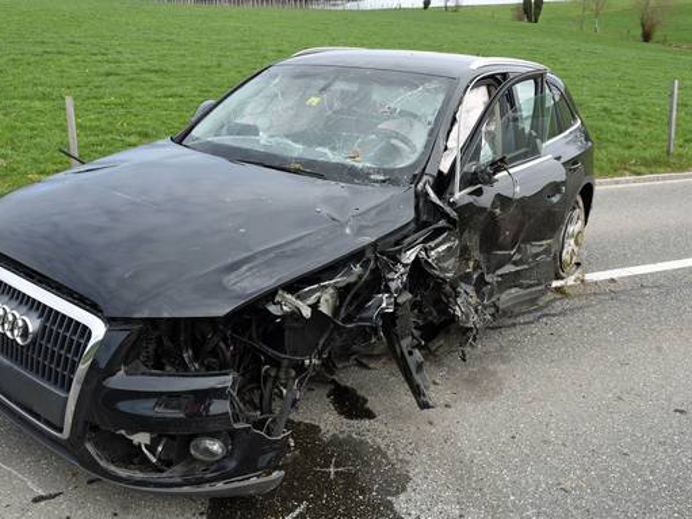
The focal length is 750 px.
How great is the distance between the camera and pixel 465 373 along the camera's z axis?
14.9 ft

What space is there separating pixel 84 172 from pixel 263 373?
5.51 feet

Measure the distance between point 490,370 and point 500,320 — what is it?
83 centimetres

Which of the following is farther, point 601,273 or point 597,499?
point 601,273

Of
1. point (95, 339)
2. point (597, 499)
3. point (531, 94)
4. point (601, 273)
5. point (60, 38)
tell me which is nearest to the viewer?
point (95, 339)

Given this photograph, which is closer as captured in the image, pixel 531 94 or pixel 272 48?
pixel 531 94

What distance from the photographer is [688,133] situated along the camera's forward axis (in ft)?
47.2

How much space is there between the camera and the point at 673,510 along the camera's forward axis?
11.0ft

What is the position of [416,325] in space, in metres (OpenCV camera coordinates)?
(0.37, 0.35, 3.95)

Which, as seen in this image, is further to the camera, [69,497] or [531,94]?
[531,94]

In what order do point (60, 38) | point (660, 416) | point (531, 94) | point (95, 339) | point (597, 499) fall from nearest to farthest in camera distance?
point (95, 339) < point (597, 499) < point (660, 416) < point (531, 94) < point (60, 38)

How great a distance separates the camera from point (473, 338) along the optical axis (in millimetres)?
4247

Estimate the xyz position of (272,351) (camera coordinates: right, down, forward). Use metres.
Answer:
(-0.29, 0.37, 2.97)

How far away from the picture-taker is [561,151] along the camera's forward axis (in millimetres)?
5555

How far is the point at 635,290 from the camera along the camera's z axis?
6.13m

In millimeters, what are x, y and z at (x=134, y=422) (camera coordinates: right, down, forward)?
(-766, 590, 2675)

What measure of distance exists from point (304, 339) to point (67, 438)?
3.23 feet

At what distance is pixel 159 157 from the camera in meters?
4.21

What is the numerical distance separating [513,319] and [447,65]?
6.14 ft

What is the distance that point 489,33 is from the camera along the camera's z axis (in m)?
42.2

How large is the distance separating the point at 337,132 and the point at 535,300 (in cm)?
184

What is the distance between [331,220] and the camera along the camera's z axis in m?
3.38

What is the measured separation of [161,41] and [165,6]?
24.2 meters
